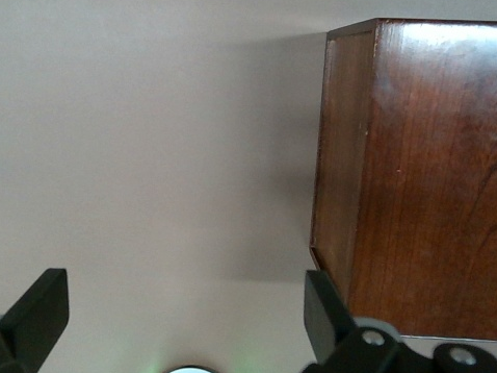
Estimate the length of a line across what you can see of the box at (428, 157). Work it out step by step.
Real span ≈ 34.0 cm
Edge pixels: (424, 335), (432, 20)
Apparent span = sqrt((432 - 424)^2 + (335 - 20)^2) = 315 px
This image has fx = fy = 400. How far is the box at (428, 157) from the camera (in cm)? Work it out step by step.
Distance = focal length * real span / apparent span = 400 * 34.0 / 315 = 43.2 cm
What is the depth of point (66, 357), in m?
0.721
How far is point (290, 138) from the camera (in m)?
0.628
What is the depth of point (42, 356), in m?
0.128
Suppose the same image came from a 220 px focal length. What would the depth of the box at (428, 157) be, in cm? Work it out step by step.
Distance = focal length * real span / apparent span = 220 * 34.0 / 315 = 23.7 cm
